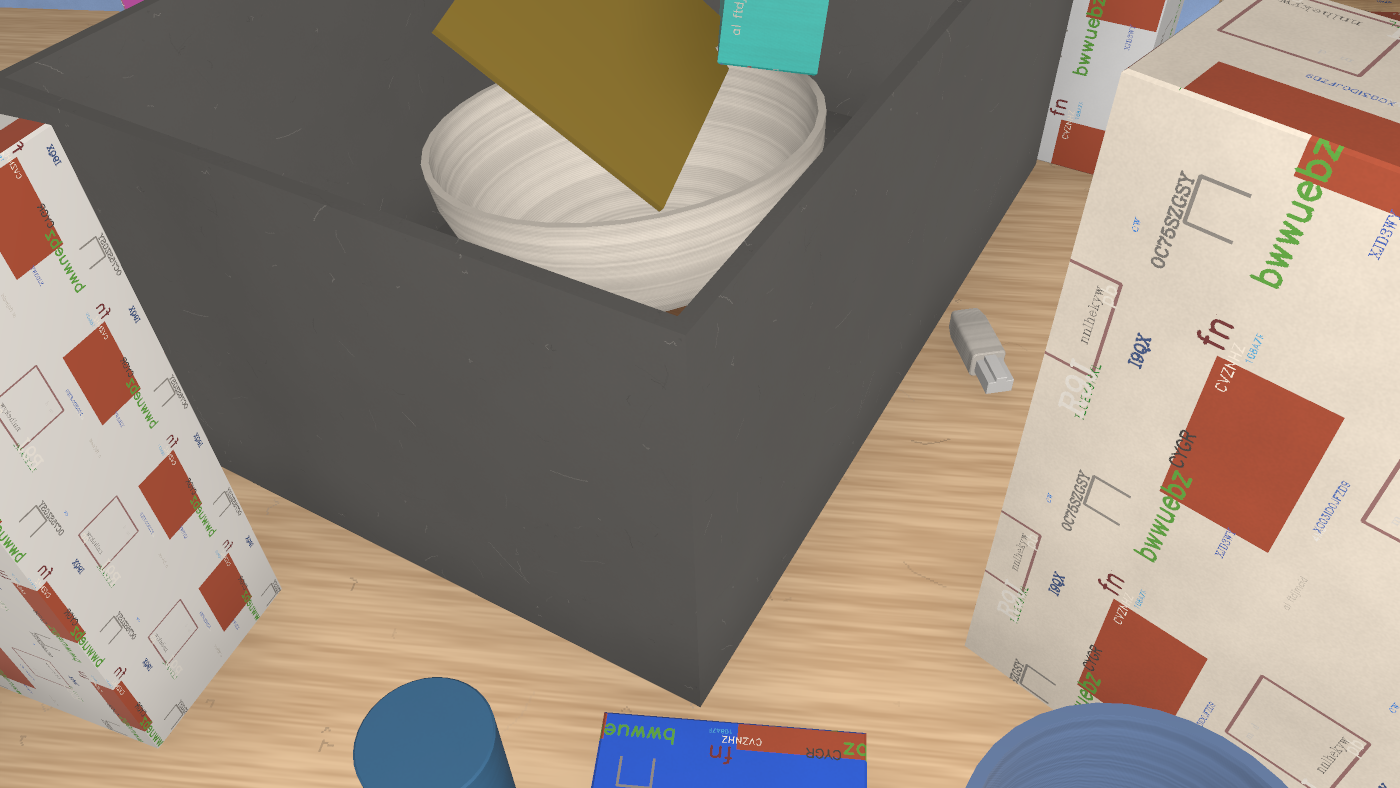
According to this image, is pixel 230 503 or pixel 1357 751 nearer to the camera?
pixel 1357 751

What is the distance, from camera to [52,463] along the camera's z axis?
0.970ft

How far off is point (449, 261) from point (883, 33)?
391 mm

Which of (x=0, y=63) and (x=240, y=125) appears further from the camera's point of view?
(x=0, y=63)

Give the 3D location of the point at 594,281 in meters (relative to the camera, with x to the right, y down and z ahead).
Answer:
(-0.037, -0.039, 0.377)

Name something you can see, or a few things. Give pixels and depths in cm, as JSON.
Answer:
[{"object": "tile", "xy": [602, 75], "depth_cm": 42.4}]

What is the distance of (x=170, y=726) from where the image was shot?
0.37 metres

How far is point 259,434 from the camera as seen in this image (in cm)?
41.4

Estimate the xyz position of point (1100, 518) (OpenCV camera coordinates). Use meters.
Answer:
(0.112, 0.035, 0.304)

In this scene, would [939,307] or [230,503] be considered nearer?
[230,503]

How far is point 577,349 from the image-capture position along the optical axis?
277mm

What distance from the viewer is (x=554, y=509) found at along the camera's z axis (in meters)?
0.34

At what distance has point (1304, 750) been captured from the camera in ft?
0.97

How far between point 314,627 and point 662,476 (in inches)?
7.04

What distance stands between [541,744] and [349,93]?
0.29 m

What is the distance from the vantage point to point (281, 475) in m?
0.43

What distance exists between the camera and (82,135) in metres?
0.34

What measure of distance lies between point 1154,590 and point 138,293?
0.35m
